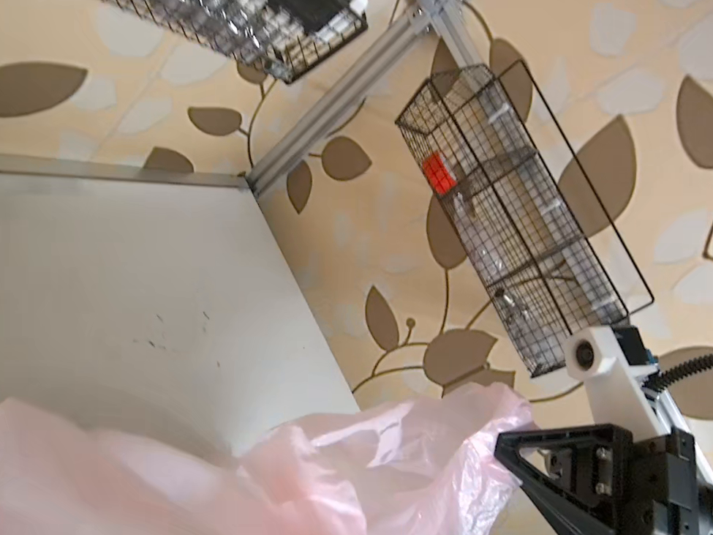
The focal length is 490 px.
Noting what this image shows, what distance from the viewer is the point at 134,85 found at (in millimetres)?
601

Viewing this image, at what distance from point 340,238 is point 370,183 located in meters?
0.106

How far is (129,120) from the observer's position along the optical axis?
643mm

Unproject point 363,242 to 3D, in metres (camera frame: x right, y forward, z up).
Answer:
(0.012, 0.868, 0.035)

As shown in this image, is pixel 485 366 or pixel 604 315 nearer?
pixel 604 315

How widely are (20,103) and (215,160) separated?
31.7 centimetres

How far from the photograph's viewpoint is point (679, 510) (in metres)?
0.271

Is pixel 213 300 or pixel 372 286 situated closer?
pixel 213 300

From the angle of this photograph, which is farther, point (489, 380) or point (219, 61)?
point (489, 380)

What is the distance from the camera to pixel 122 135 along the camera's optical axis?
2.164ft

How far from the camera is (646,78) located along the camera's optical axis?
654mm

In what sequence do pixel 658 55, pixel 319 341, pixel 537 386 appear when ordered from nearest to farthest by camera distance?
pixel 658 55, pixel 537 386, pixel 319 341

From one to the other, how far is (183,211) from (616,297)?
2.023 feet

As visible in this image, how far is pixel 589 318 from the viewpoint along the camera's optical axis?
660mm

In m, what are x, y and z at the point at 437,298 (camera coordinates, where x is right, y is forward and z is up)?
(0.133, 0.812, -0.052)

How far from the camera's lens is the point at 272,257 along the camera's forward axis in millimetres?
848

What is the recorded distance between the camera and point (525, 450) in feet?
1.028

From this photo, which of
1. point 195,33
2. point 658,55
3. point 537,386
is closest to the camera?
point 195,33

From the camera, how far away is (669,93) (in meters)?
0.643

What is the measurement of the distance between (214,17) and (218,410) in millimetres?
416

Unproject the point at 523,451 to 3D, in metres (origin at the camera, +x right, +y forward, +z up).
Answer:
(0.110, 0.313, -0.115)

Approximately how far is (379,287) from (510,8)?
0.428 metres

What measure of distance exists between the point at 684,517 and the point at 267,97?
2.291 ft
